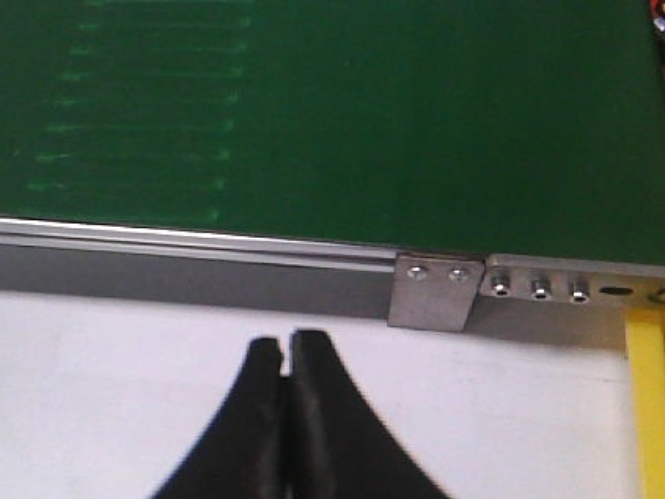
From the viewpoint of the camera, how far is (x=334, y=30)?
34.5 cm

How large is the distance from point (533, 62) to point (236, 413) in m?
0.284

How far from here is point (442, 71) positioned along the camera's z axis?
335mm

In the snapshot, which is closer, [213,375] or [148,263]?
[148,263]

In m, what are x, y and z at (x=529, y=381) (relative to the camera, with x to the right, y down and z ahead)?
(0.084, 0.056, 0.346)

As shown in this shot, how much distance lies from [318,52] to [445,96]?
60 millimetres

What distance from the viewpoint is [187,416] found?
0.339 meters

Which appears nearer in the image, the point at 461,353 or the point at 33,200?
the point at 33,200

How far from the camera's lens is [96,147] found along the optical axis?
31.7 cm

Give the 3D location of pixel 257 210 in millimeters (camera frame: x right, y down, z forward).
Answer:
(-30, -15, 303)

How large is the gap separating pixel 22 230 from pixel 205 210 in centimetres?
7.5

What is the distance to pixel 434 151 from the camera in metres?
0.316

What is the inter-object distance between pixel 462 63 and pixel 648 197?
0.305 feet

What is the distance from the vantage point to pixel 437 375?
0.347 meters

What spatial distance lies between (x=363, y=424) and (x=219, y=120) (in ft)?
0.825

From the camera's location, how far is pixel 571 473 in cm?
32.9

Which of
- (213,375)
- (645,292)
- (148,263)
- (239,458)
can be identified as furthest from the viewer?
(213,375)

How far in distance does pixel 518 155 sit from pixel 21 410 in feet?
0.779

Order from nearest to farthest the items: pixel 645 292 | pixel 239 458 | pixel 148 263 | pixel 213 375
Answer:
pixel 239 458, pixel 645 292, pixel 148 263, pixel 213 375

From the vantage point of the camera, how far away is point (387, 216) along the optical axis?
302 millimetres

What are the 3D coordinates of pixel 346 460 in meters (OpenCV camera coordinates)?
(0.001, 0.021, 0.081)

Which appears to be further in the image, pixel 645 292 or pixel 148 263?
pixel 148 263

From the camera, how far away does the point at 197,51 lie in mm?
340
